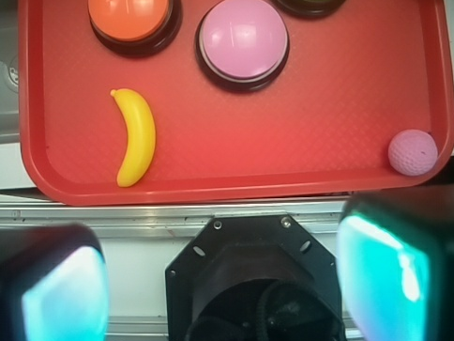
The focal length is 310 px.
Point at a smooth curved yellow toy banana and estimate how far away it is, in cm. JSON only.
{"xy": [137, 137], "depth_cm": 27.1}
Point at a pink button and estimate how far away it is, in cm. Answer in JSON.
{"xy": [244, 38], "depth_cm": 26.3}
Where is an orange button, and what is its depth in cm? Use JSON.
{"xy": [129, 2], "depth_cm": 26.0}
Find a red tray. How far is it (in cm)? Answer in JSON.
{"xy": [334, 117], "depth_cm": 29.4}
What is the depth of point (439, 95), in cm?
29.3
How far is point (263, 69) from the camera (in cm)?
26.4
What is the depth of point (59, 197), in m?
0.276
